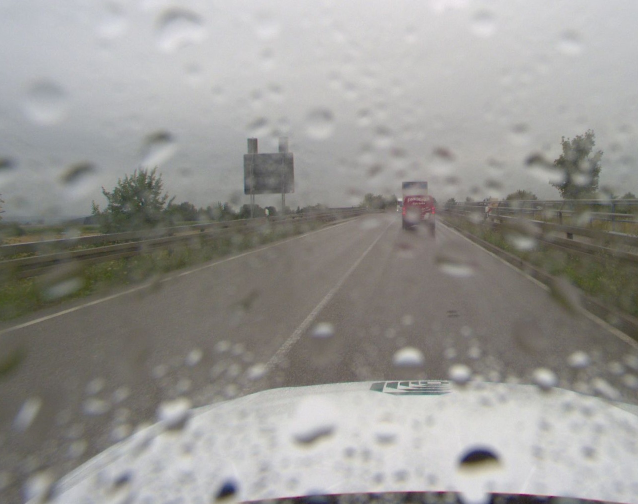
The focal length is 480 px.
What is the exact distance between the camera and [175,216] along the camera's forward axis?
99.1ft

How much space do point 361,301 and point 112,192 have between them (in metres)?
25.2

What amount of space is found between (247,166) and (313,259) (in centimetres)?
1791

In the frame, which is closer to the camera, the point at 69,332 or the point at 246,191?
the point at 69,332

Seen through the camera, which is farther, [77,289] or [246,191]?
[246,191]

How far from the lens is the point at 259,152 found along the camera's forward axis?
29.4m

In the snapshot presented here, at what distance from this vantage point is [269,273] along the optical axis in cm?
1084

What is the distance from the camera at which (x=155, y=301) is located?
831 centimetres

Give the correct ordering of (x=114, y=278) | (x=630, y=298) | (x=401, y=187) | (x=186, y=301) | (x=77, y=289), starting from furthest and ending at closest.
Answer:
1. (x=401, y=187)
2. (x=114, y=278)
3. (x=77, y=289)
4. (x=186, y=301)
5. (x=630, y=298)

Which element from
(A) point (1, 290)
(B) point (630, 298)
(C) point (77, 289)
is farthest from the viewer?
(C) point (77, 289)

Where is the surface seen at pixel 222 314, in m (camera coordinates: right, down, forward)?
(-1.24, 0.81, 7.06)

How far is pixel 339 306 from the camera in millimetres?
7198

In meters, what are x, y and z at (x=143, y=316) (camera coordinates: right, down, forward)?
(-2.25, 0.81, 7.10)

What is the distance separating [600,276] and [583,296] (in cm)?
109

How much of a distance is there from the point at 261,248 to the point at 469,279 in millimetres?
9262

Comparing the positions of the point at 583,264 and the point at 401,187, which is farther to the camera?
the point at 401,187

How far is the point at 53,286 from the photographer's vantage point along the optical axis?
9775mm

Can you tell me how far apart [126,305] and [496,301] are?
5566 mm

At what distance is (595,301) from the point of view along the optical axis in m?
6.44

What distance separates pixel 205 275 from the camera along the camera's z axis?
1098 centimetres

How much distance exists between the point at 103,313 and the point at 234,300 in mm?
1736

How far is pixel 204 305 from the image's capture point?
25.4 feet

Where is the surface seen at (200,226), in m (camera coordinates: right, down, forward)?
(-3.39, -0.81, 15.20)
